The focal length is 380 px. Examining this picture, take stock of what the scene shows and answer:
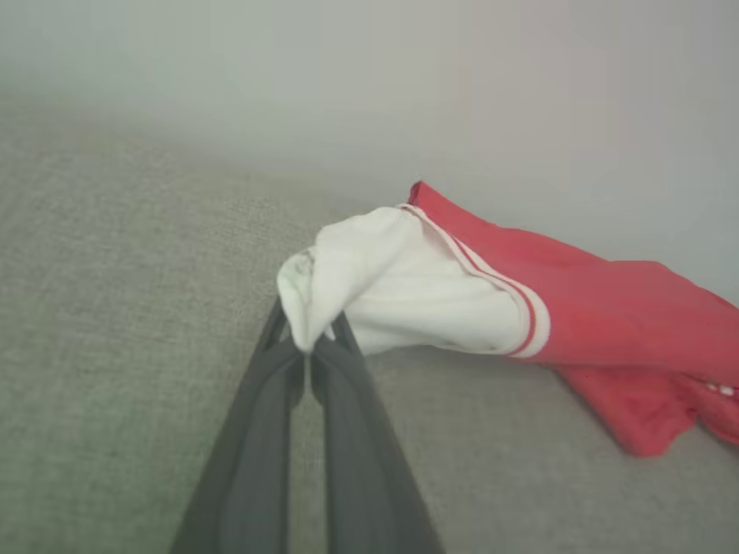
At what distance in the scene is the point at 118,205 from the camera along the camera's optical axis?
0.529ft

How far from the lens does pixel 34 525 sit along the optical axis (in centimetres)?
8.4

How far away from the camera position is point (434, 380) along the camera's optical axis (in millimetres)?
176

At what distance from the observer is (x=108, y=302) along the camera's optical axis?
0.424 ft

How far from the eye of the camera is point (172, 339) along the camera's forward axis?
0.132m

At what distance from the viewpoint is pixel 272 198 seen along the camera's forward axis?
21.6 cm

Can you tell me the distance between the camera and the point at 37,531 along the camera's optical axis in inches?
3.29

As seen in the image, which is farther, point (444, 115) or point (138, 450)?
point (444, 115)

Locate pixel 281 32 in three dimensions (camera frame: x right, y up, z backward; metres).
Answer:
(-0.072, 0.202, -0.295)

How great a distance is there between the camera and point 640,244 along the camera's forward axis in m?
0.472

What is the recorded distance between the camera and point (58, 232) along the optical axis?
0.138 m

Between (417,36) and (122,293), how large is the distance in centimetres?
29.5

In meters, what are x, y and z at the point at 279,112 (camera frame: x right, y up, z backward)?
(-0.086, 0.156, -0.343)

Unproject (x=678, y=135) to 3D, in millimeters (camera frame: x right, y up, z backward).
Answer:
(288, 132, -372)

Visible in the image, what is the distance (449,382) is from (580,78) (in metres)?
0.301

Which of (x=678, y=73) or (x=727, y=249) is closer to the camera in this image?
(x=678, y=73)

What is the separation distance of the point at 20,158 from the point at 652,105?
1.541ft

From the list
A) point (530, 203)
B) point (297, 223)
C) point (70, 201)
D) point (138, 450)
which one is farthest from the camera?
point (530, 203)

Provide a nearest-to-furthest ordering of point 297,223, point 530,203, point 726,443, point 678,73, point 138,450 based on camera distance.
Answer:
point 138,450, point 297,223, point 726,443, point 678,73, point 530,203

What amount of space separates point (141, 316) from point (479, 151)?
0.344 metres

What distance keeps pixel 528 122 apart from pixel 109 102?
399 millimetres

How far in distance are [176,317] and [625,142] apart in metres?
0.422

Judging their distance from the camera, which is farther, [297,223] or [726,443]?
[726,443]
